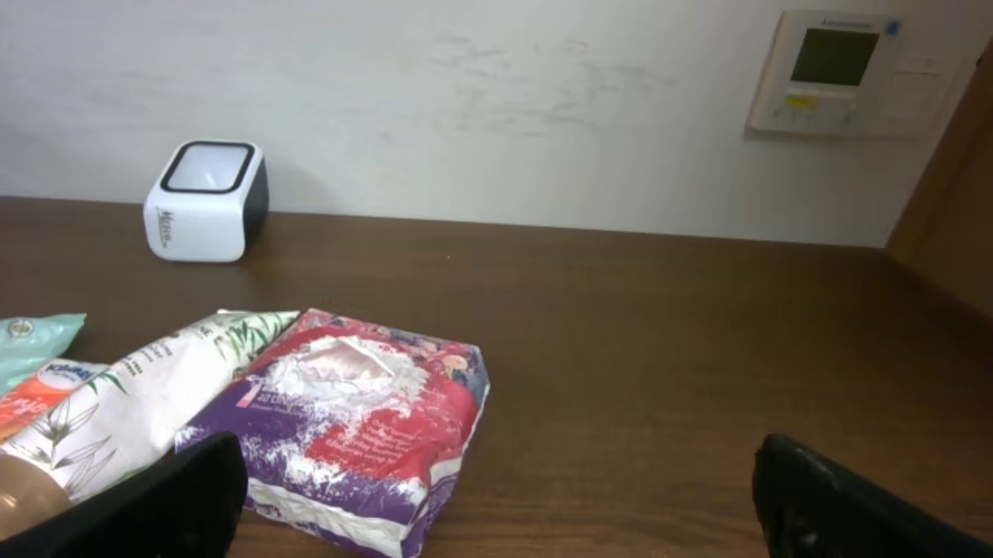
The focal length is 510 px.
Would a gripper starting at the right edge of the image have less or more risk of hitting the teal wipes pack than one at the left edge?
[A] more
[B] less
[B] less
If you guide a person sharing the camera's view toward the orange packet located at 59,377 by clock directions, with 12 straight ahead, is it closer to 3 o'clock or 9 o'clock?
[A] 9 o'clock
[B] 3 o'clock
[A] 9 o'clock
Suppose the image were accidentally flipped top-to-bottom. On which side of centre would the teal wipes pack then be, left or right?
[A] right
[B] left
[B] left
